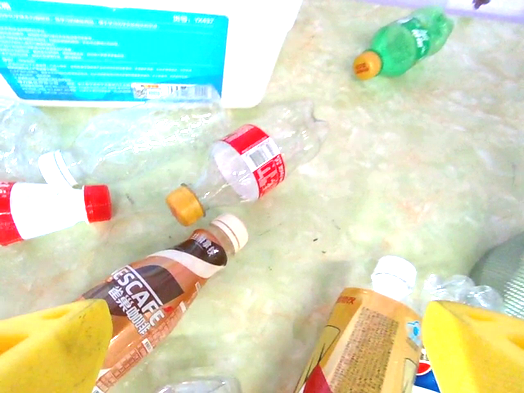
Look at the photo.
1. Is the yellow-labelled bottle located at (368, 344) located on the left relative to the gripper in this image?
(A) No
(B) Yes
A
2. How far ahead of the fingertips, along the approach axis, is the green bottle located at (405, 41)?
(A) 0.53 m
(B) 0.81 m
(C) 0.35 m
C
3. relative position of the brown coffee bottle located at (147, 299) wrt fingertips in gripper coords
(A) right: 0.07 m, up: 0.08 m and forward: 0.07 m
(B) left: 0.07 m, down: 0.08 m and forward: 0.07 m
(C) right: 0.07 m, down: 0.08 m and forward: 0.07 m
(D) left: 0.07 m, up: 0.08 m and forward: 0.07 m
B
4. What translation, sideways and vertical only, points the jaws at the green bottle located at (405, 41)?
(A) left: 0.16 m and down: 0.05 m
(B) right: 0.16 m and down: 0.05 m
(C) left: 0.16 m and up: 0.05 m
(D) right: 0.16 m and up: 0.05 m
D
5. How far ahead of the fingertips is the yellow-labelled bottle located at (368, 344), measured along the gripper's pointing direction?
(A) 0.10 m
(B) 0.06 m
B
